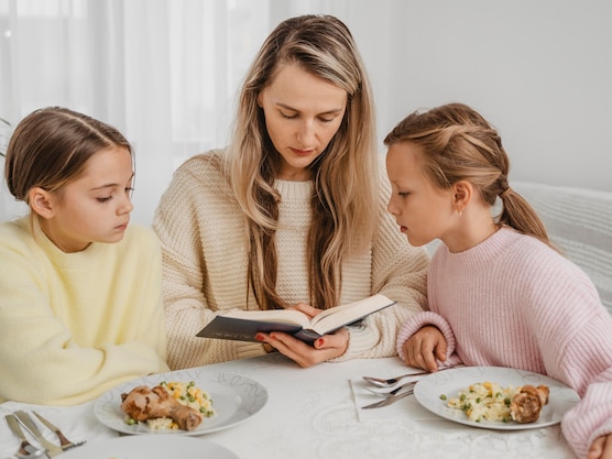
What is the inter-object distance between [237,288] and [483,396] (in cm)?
79

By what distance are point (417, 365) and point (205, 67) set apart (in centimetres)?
212

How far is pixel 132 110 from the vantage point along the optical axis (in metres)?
3.20

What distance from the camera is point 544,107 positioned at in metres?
2.85

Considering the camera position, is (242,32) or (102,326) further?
(242,32)

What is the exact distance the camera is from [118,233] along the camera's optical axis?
150 centimetres

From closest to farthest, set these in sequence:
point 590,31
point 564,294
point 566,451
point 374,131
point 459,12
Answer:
point 566,451 → point 564,294 → point 374,131 → point 590,31 → point 459,12

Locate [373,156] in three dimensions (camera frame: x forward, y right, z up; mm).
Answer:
(1888, 164, 176)

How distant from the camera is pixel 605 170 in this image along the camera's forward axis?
2.67 metres

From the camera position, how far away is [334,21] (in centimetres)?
183

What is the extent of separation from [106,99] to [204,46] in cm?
49

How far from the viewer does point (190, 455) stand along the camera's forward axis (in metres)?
1.05

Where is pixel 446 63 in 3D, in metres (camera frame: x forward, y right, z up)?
(3.25, 0.59, 0.69)

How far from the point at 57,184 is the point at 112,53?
1811 mm

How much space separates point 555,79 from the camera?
2803 millimetres

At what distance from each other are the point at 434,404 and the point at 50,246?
77cm

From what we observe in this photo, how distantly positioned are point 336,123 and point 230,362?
59 centimetres

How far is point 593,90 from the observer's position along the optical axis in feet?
8.79

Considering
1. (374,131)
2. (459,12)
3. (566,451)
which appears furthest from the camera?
(459,12)

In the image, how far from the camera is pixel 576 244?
2.35m

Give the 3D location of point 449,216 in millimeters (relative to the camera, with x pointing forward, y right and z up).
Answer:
(1565, 288, 26)

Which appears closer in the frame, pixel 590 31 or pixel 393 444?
pixel 393 444

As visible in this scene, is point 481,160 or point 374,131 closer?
point 481,160
